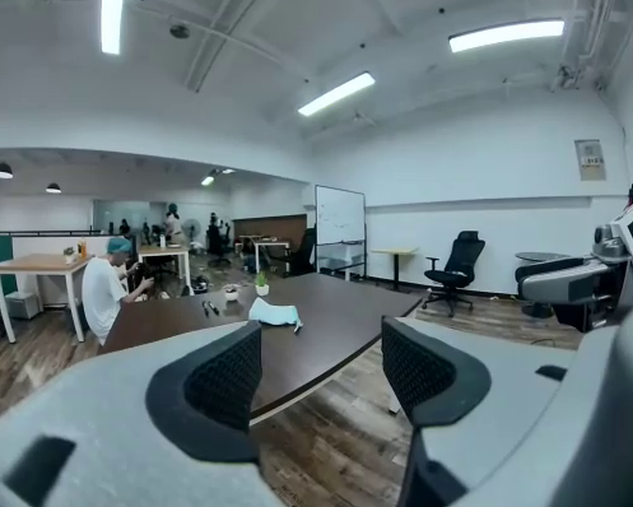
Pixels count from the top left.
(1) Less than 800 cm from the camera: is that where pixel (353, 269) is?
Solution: Yes
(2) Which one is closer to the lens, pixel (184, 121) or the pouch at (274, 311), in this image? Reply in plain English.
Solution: Should be the pouch at (274, 311).
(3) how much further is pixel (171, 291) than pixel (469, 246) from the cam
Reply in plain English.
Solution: Around 61 cm, I think.
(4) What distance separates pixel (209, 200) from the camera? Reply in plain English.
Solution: About 531 cm from the camera.
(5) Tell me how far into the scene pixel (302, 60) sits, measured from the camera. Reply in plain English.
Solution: 188 cm, roughly.
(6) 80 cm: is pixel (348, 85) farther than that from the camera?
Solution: Yes
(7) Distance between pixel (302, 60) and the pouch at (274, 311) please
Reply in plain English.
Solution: That's roughly 308 cm.
